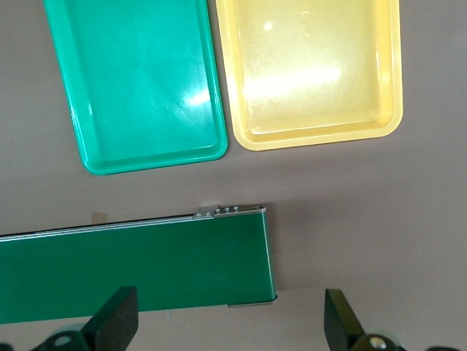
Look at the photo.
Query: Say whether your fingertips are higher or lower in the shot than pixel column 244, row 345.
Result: higher
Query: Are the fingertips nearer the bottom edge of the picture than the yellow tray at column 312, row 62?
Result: yes
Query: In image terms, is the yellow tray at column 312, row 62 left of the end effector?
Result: no
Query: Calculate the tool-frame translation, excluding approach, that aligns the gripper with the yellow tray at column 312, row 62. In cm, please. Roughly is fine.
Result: right by 11 centimetres, up by 21 centimetres
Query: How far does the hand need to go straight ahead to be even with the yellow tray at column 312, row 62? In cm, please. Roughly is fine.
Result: about 37 centimetres
